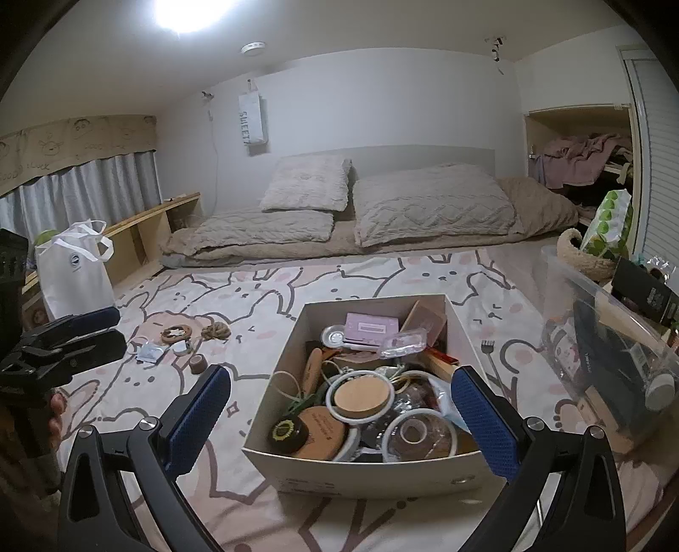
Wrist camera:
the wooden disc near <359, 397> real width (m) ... 0.066
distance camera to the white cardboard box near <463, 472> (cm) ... 19.2
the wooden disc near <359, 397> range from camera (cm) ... 28.9
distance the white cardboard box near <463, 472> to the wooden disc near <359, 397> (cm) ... 14.8
